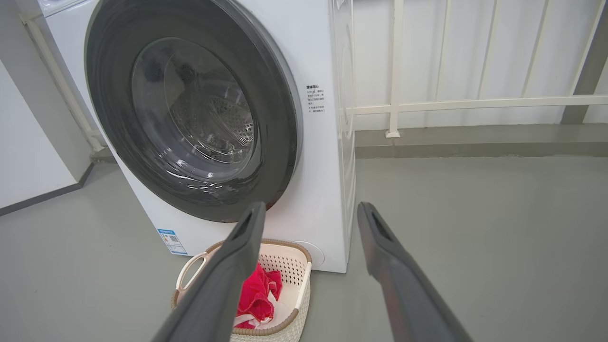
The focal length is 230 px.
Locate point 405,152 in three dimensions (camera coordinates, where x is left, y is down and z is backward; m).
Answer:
(-0.502, -0.080, -1.122)

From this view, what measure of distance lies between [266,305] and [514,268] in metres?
0.60

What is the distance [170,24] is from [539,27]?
1357 millimetres

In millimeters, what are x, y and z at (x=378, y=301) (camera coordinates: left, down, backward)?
(-177, 305, -534)

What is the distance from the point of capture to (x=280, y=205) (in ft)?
1.77

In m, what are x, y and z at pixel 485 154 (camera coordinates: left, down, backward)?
(-0.822, -0.066, -1.027)

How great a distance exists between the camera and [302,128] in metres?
0.43

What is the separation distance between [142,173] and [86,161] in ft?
4.41

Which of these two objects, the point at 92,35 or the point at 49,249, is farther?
the point at 49,249

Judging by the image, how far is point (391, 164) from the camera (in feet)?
3.55

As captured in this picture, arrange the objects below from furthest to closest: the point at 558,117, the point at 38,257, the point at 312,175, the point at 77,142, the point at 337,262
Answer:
the point at 77,142 > the point at 558,117 > the point at 38,257 > the point at 337,262 > the point at 312,175

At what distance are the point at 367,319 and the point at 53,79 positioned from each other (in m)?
2.07

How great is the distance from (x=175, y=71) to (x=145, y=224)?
75.5cm

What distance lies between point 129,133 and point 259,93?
0.34 metres

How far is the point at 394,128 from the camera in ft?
3.79

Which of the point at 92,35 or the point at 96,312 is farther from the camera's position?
the point at 96,312

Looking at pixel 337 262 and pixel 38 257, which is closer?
pixel 337 262

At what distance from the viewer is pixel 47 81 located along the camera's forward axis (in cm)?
134.4

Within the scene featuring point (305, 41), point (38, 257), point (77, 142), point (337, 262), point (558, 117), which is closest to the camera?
point (305, 41)

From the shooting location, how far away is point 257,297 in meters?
0.49

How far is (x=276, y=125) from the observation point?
405 millimetres

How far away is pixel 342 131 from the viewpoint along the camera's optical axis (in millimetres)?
477

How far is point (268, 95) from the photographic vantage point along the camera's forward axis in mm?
380
